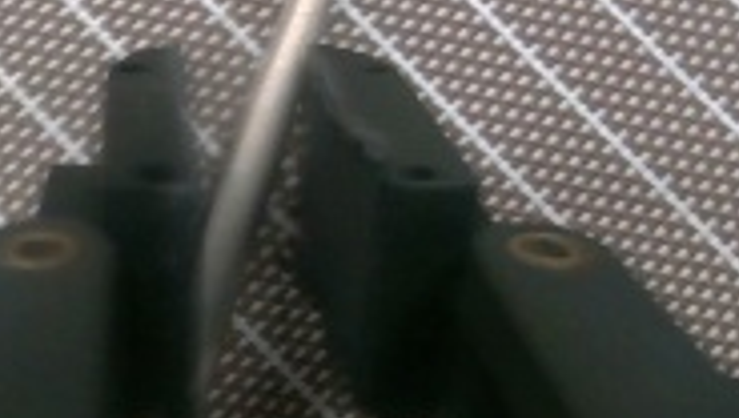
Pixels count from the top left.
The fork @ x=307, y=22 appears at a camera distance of 0.110 metres.
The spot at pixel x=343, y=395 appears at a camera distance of 0.108 metres.
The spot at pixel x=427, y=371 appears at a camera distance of 0.086 metres.
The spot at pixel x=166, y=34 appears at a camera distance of 0.108 metres.
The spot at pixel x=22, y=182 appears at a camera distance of 0.102 metres.
